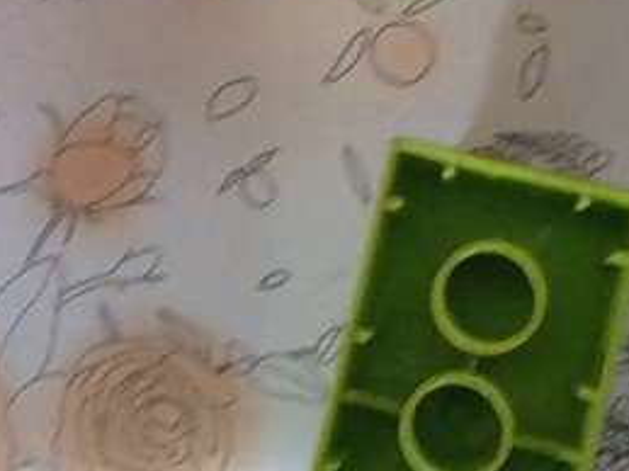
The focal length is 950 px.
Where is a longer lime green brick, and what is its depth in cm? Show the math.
Location: (496, 285)
Edges: (334, 400), (591, 465)
Size in the image = sqrt((591 - 334)**2 + (465 - 400)**2) = 265 px
True size ~ 3.2 cm
Distance = focal length * true size / size in the image = 950 * 3.2 / 265 = 11.5 cm
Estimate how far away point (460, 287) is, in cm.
11.9
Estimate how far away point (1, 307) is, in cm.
14.2
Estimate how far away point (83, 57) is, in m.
0.143
